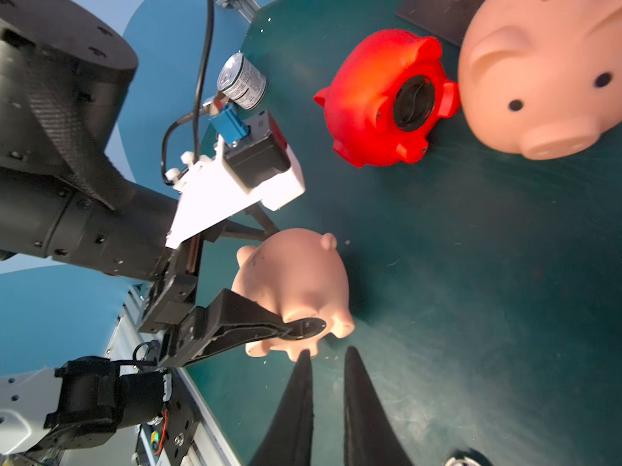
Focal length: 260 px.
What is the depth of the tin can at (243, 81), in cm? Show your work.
Real span ≈ 10.0 cm
Edge pixels: (223, 66), (263, 96)
Apparent span = √((263 - 223)² + (96 - 66)²) = 50 px
Distance from the camera = focal length × real span / apparent span = 260 × 10.0 / 50 = 52.0 cm
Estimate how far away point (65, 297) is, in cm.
55.1
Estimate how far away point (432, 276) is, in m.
0.233
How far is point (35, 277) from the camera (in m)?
0.514
